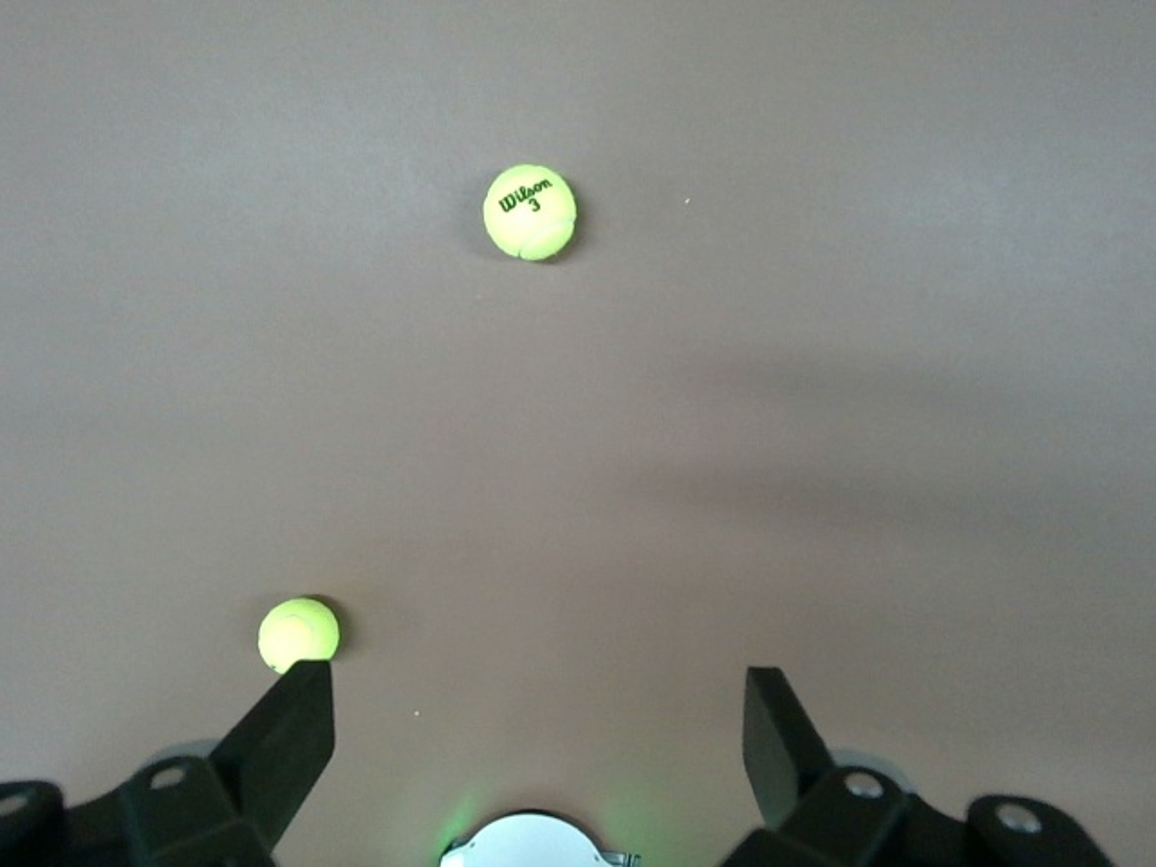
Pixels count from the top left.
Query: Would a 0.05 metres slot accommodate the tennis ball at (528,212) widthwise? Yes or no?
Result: No
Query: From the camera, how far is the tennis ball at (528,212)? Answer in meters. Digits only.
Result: 0.508
